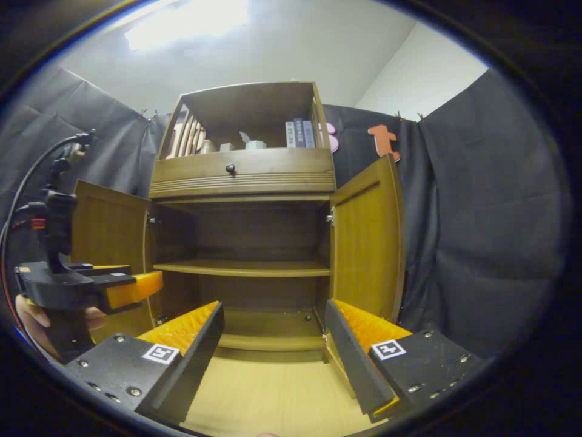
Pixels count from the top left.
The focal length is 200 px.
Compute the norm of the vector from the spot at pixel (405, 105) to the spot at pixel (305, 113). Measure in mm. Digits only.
1180
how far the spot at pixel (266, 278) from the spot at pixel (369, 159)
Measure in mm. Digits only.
894
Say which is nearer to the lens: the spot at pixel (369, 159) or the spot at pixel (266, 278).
spot at pixel (266, 278)
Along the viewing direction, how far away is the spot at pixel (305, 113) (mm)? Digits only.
839
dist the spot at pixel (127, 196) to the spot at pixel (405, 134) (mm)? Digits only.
1465
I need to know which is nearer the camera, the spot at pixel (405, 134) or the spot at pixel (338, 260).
spot at pixel (338, 260)
